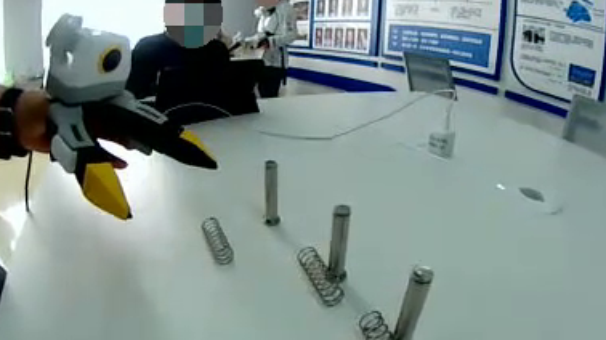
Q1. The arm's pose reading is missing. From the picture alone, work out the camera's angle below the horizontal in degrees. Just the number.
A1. 22

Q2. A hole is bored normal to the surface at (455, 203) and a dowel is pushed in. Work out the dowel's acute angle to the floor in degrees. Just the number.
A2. 90

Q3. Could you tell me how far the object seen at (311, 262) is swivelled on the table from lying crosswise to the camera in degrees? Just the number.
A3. 68

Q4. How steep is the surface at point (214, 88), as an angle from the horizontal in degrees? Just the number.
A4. 72

